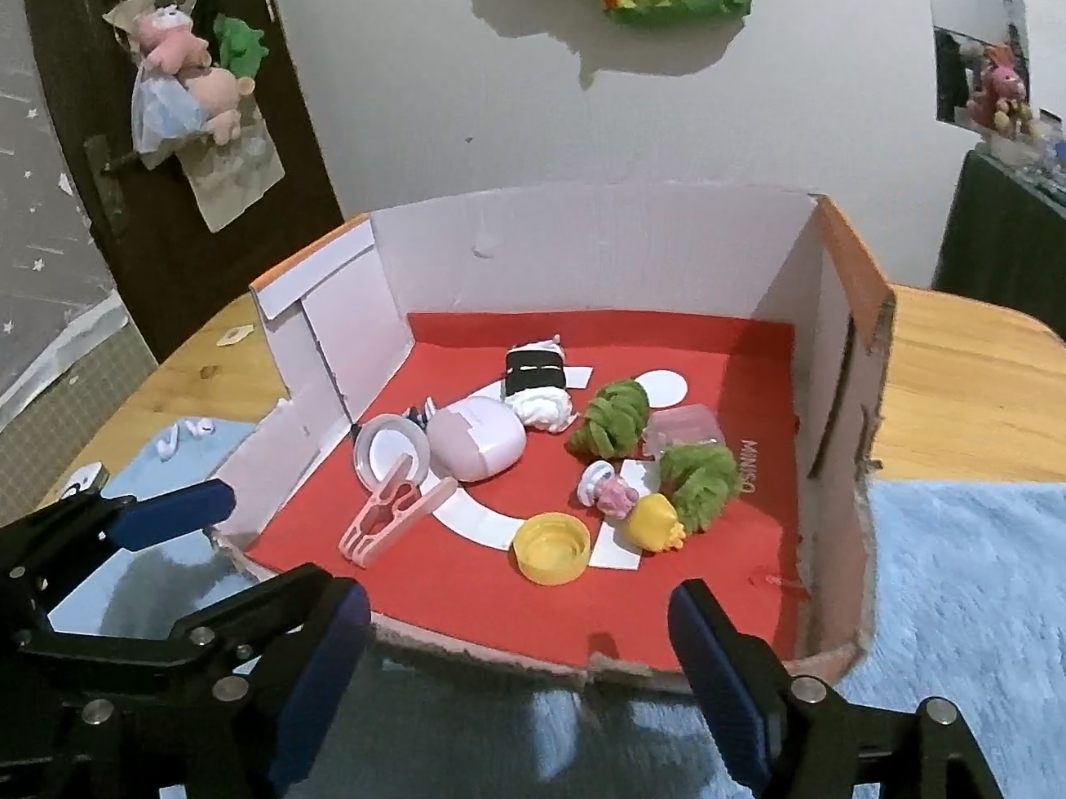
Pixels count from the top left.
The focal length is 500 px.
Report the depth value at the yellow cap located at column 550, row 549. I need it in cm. The camera is 20.3 cm from the yellow cap located at column 550, row 549.
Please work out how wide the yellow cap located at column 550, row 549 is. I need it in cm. Around 3.3 cm across.
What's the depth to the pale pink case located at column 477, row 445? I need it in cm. 23.4 cm or so.
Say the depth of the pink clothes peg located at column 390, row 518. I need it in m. I'd say 0.228 m.
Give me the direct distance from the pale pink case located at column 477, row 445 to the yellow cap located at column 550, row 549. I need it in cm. About 6.2 cm.
